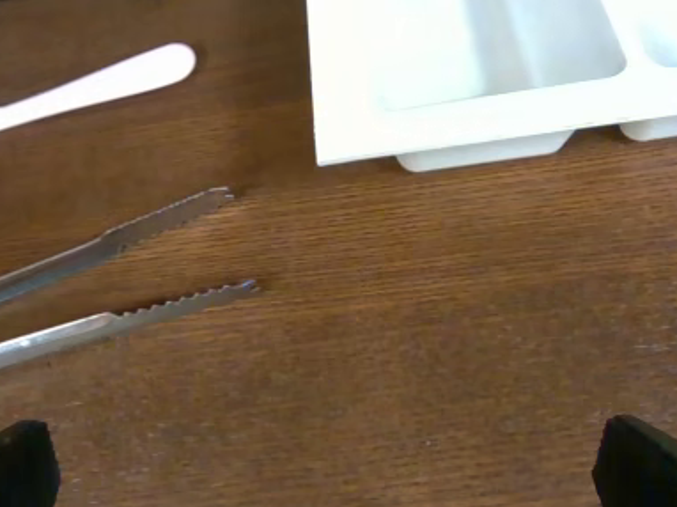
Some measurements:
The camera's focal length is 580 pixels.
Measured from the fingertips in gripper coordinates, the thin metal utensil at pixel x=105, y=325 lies 7.9 cm to the left, 4.2 cm down and 9.9 cm forward.
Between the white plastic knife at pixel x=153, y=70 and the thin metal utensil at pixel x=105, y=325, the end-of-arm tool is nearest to the thin metal utensil.
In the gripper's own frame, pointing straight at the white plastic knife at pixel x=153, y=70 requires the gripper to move up.
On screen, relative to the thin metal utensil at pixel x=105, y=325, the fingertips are lower.
